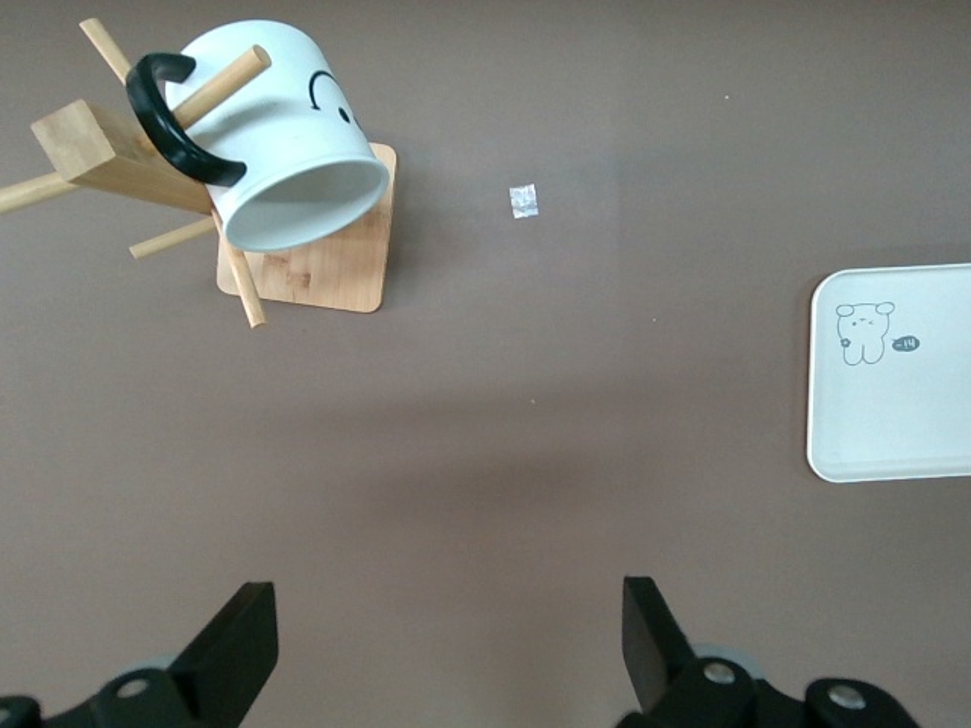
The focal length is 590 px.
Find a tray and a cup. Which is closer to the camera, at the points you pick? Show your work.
Tray: pixel (891, 326), depth ≈ 58.8 cm
Cup: pixel (284, 160), depth ≈ 28.1 cm
Compare the depths: 28.1 < 58.8
Closer to the camera: cup
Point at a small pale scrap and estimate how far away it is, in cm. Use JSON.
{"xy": [521, 196], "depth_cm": 56.9}
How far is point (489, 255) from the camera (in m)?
0.577
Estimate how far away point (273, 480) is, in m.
0.610
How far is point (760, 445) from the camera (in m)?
0.608
